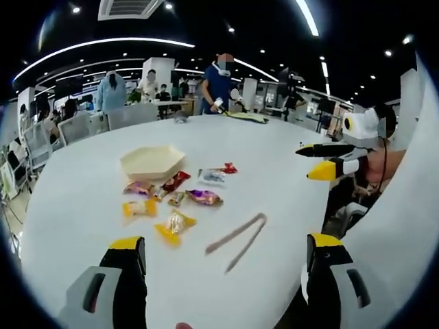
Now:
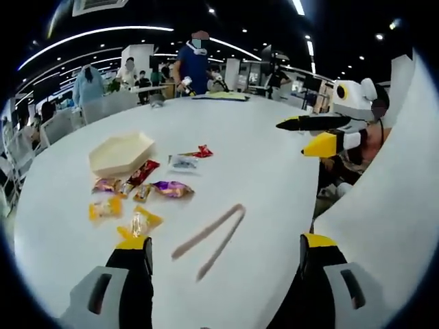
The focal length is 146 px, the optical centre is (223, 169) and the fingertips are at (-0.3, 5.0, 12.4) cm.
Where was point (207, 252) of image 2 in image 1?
[235, 250]
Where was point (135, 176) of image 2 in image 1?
[169, 183]
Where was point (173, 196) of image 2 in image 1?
[206, 203]
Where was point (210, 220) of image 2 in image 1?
[238, 224]
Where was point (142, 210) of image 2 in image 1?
[177, 212]
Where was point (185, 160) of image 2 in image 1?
[215, 174]
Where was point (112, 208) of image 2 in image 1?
[147, 208]
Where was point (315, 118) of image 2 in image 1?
[327, 146]
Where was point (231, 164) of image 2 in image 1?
[254, 180]
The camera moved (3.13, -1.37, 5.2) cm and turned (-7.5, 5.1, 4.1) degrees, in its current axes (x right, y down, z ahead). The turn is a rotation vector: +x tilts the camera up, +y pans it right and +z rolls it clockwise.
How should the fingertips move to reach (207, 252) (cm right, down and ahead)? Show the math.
In image 1: (235, 250)
Lens distortion: noticeable, but triangulation still works here
With the camera's turn undone = (235, 250) rotated by (7.5, -5.1, -4.1) degrees = (226, 226)
Parallax in y = 226 - 252 = -26 px
Pixels from centre = 226 - 169 = 57 px
Depth = (focal length × move down - pixels from centre × move ahead) / parallax = (146 × (-1.37) - 57 × 5.2) / (-26) = (-200.02 - 296.4) / (-26) = -496.42 / (-26) = 19.1 cm
Right of the camera ≈ -2.3 cm
Down from the camera ≈ 12.3 cm
Offset = (right, down, depth) - fingertips = (-2.3, 12.3, 19.1) - (-0.3, 5.0, 12.4) = (-2.0, 7.3, 6.7) cm
Between the fingers? no
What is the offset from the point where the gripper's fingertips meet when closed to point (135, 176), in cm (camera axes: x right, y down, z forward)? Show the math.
In image 1: (169, 183)
Lens distortion: too large to triangulate
Depth ≈ 27.3 cm
Right of the camera ≈ -18.9 cm
Down from the camera ≈ 1.5 cm
Offset = (right, down, depth) - fingertips = (-18.9, 1.5, 27.3) - (-0.3, 5.0, 12.4) = (-18.6, -3.5, 14.9) cm
Between the fingers? no
